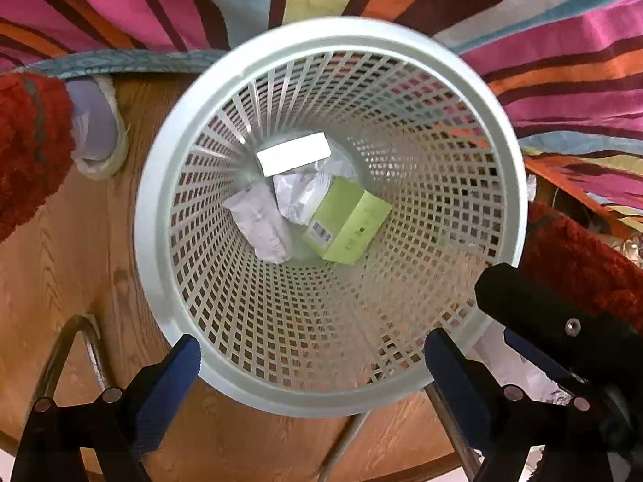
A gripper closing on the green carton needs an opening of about 7.0 centimetres.
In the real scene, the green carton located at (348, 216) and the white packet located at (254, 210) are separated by 9.4 centimetres, point to point.
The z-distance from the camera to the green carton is 28.1 centimetres.
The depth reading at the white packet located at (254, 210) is 25.9 centimetres.
